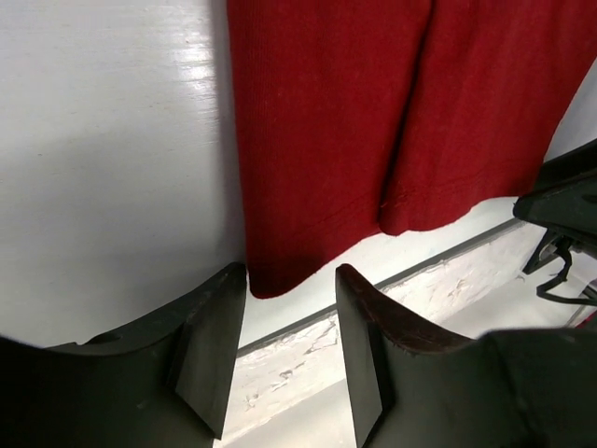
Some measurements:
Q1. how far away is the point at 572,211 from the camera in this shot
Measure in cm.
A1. 20.2

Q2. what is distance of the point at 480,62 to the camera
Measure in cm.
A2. 13.9

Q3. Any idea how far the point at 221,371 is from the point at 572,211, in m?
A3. 0.205

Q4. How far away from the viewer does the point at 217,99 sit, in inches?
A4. 4.0

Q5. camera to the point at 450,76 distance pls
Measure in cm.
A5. 13.6

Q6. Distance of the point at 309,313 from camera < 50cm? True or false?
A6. True.

